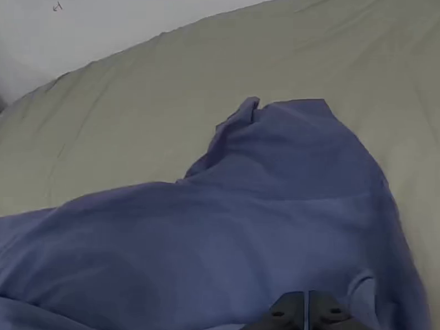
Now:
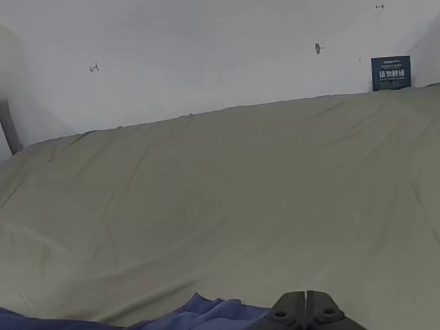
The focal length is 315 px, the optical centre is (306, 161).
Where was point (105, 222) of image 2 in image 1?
[49, 187]
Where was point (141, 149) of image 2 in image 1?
[102, 86]
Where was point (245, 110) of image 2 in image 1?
[221, 18]
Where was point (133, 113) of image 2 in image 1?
[106, 45]
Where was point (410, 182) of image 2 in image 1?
[418, 96]
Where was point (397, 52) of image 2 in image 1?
out of view
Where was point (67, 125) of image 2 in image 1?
[44, 73]
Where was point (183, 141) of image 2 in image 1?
[145, 67]
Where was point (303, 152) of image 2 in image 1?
[276, 60]
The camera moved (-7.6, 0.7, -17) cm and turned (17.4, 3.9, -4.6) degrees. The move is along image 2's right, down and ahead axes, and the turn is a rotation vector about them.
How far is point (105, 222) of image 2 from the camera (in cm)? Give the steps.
Same point in image 1: (49, 187)
Lens distortion: too large to triangulate
Depth by eye ~ 53.2 cm
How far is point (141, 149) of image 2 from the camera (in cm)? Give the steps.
Same point in image 1: (102, 86)
Lens distortion: too large to triangulate
Depth by eye ~ 86.3 cm
